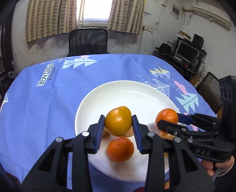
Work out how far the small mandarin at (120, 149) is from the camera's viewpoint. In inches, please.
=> 5 in
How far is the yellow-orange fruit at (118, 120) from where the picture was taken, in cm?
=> 10 cm
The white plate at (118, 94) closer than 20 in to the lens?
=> yes
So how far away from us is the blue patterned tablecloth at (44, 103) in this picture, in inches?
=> 8 in
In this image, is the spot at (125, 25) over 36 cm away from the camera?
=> yes
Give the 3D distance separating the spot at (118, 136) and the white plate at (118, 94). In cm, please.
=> 15 cm
